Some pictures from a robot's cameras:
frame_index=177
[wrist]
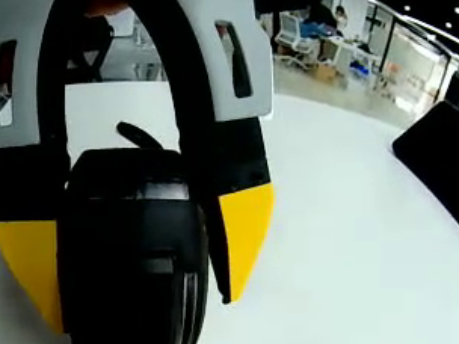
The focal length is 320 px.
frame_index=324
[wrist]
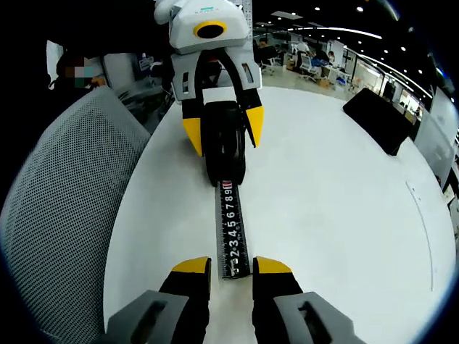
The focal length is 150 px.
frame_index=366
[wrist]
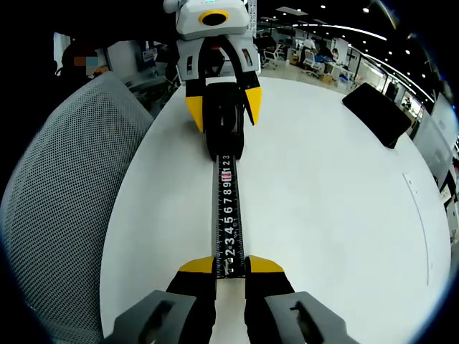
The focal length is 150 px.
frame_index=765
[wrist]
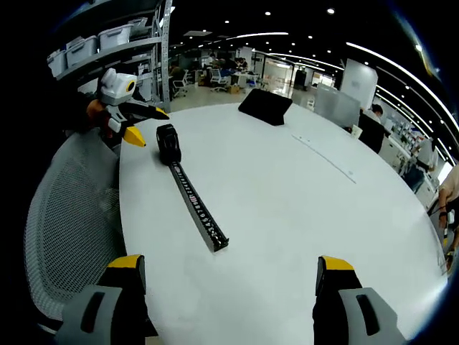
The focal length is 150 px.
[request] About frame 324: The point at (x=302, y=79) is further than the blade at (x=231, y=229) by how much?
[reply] Approximately 2.868 metres
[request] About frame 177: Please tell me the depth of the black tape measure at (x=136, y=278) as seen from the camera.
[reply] Approximately 0.077 metres
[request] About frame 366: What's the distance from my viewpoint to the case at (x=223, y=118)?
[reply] Approximately 0.166 metres
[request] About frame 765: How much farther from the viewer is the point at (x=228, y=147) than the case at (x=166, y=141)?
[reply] Approximately 0.072 metres
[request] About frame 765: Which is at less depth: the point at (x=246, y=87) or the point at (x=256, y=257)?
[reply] The point at (x=256, y=257)
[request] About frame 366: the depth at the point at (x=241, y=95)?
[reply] Approximately 0.170 metres
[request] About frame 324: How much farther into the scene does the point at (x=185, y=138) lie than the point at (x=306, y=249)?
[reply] Approximately 0.125 metres
